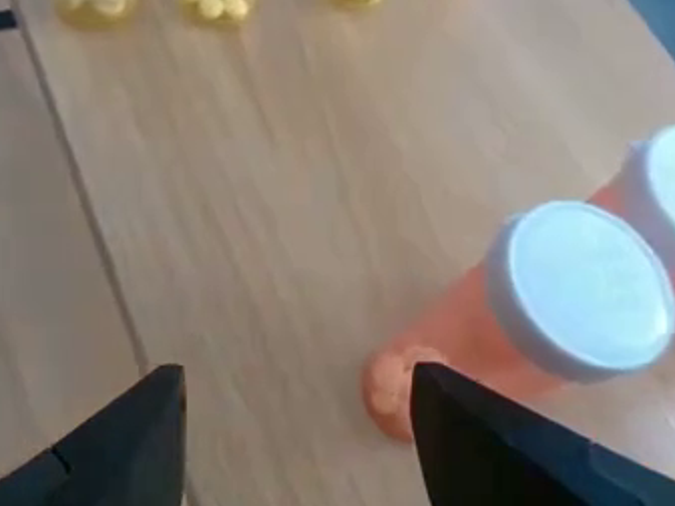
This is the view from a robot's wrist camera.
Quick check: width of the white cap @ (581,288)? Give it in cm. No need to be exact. 3 cm.
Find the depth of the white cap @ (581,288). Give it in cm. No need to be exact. 9 cm.
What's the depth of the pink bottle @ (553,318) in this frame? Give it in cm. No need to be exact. 9 cm.
